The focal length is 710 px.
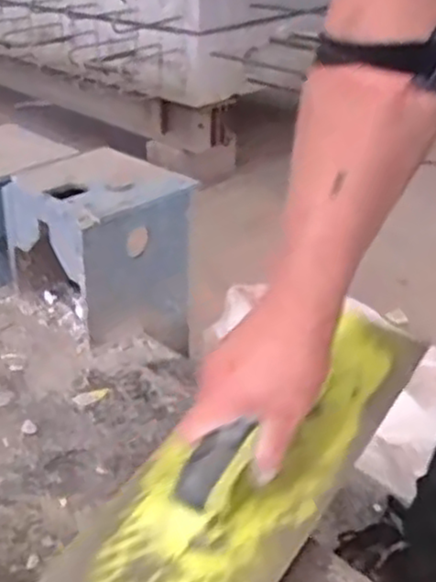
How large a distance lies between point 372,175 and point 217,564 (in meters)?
0.259

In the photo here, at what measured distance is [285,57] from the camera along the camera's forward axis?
2.254 meters

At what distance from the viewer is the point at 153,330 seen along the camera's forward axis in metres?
1.106

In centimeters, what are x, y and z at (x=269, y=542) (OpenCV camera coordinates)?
(3.1, 16.1, 48.3)

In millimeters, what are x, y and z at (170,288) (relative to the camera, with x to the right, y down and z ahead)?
(-75, -6, 1096)

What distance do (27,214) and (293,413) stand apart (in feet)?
2.155

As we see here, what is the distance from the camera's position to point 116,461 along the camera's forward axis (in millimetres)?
841

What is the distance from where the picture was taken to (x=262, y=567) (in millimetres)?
469

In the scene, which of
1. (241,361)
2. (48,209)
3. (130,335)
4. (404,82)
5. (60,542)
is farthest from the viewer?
(130,335)

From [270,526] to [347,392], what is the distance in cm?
14.4

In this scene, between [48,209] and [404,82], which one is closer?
[404,82]

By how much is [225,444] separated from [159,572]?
0.090 m

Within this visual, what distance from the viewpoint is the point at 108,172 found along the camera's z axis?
41.96 inches

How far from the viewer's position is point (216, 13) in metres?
2.027

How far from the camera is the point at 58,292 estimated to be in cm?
113.5

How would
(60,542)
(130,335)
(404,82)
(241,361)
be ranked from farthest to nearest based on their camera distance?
(130,335)
(60,542)
(241,361)
(404,82)

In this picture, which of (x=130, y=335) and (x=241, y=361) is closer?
(x=241, y=361)

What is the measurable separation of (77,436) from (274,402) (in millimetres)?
472

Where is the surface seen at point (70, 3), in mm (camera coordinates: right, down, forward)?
(-465, -908, 2156)

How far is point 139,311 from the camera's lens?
42.38 inches

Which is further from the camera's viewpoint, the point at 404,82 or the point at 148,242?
the point at 148,242

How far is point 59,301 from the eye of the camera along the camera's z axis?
1.119 m

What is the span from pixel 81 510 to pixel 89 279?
0.338m
